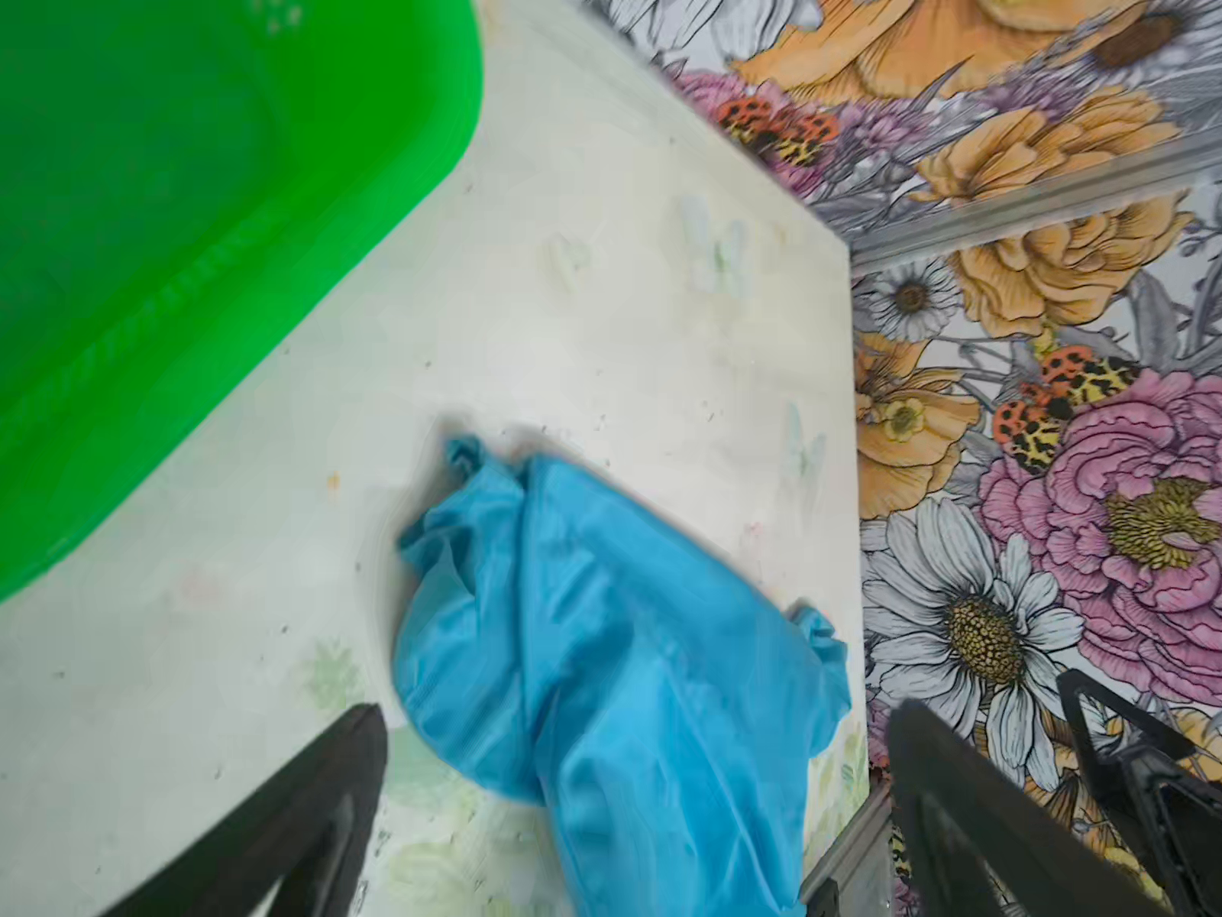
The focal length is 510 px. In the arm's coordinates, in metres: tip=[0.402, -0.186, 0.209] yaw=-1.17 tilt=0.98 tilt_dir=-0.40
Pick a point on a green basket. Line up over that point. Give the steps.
Green basket: pixel (176, 157)
Going straight down, the gripper lands at: (308, 616)
Error right in the image ≈ -0.061 m
Error up in the image ≈ 0.164 m
Image right, in the arm's axes = (cos(yaw), sin(yaw)) = (cos(-1.17), sin(-1.17)) = (0.390, -0.921)
Image up, in the arm's axes = (-sin(yaw), cos(yaw)) = (0.921, 0.390)
Move = error right × image right + error up × image up = -0.061 × (0.390, -0.921) + 0.164 × (0.921, 0.390) = (0.127, 0.120) m
Target = tip + move = (0.402, -0.186) + (0.127, 0.120) = (0.529, -0.066) m
Distance to move = √(0.127² + 0.120²) = 0.175 m
Lined up before moving (within 0.02 m)? 0.175 ≥ 0.02, so no
